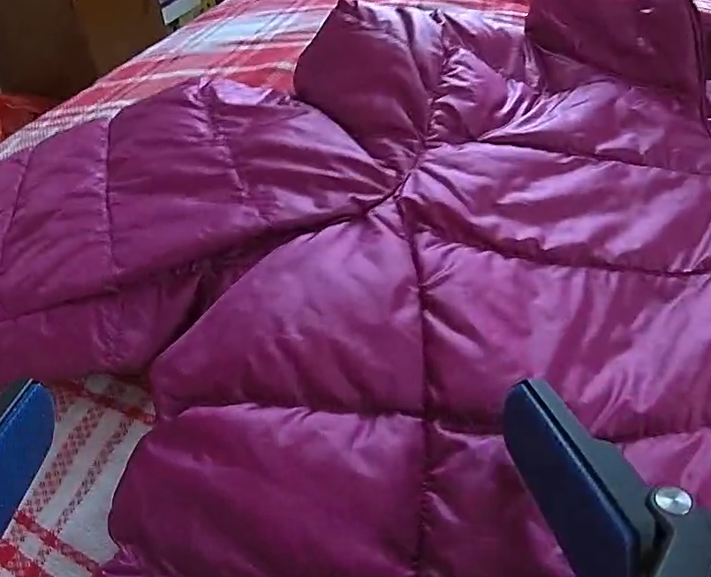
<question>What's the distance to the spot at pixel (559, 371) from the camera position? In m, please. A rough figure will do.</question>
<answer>0.14 metres</answer>
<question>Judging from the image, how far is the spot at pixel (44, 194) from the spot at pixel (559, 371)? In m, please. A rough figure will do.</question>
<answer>0.20 metres</answer>
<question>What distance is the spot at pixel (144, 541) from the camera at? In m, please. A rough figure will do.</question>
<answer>0.11 metres</answer>
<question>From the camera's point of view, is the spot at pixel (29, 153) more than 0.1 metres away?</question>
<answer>yes</answer>
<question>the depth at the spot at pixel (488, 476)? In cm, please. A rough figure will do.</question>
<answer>11 centimetres</answer>
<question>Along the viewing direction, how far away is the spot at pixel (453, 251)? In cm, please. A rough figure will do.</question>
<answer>17 centimetres</answer>
